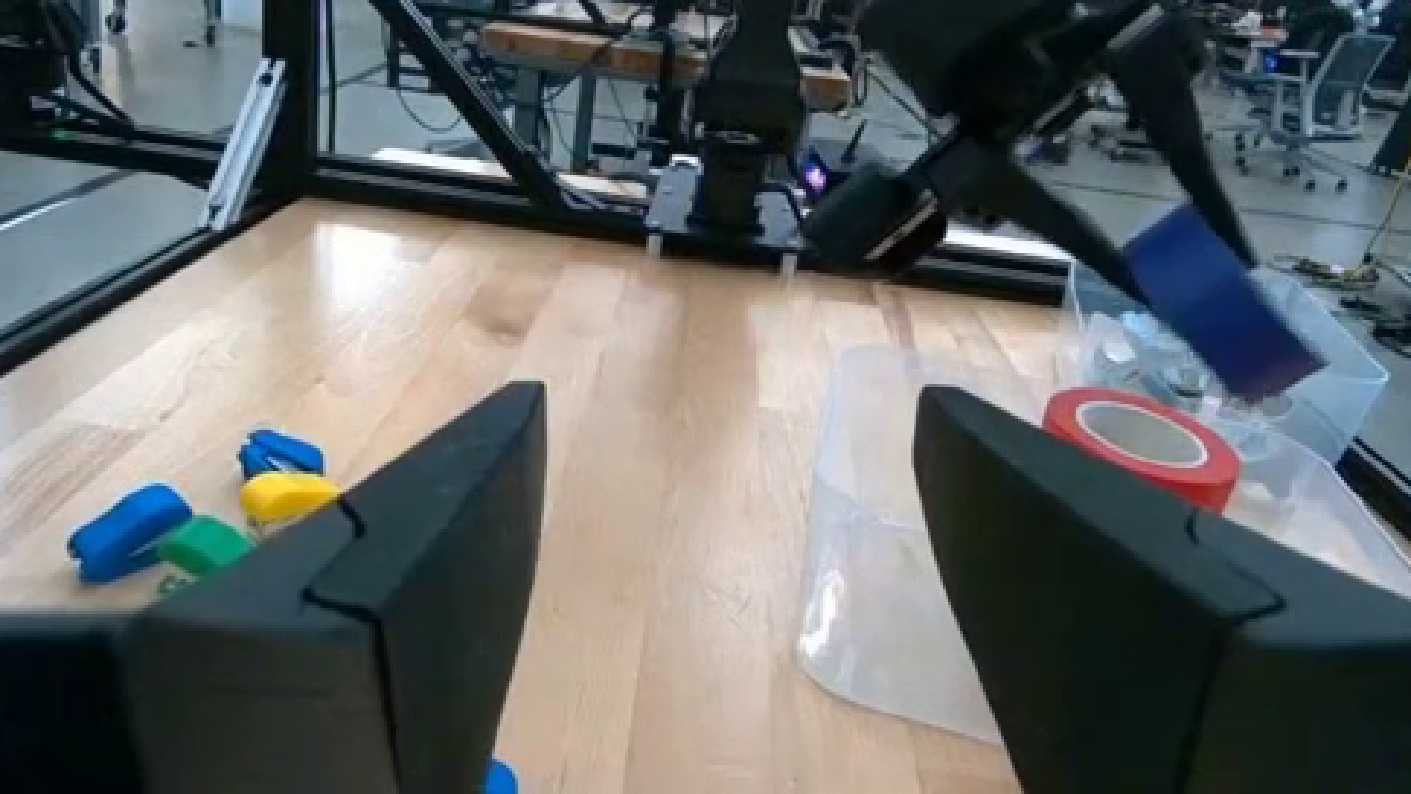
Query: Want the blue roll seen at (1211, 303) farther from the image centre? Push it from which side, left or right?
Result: Left.
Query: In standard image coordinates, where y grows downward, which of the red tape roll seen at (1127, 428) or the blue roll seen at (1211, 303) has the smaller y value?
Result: The blue roll.
